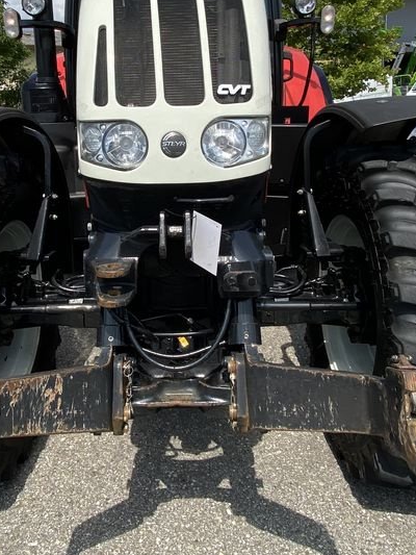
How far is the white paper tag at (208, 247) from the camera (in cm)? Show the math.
Opposite edges: (193, 212), (216, 275)
Actual size ≈ 22.4 cm
Apparent size = √((216 - 193)² + (275 - 212)²) = 67 px
Focal length ≈ 560 px
Distance from the camera = focal length × actual size / apparent size = 560 × 22.4 / 67 = 187.2 cm
